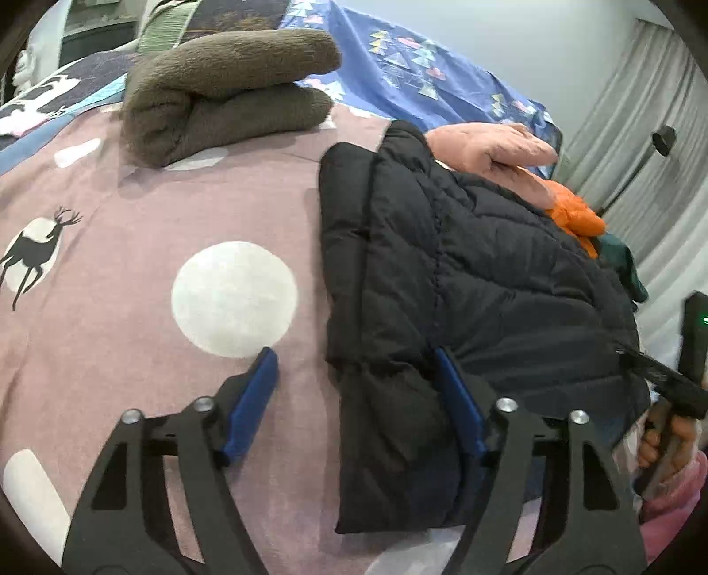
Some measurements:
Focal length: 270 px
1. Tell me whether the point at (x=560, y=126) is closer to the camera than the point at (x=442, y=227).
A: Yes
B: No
B
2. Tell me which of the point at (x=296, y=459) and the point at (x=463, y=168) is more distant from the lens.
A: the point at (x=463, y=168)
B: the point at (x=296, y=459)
A
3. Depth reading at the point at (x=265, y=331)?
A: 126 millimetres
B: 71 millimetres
A
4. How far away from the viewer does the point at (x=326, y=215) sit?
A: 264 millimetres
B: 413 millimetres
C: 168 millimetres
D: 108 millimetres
C
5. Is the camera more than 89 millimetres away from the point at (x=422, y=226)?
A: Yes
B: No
A
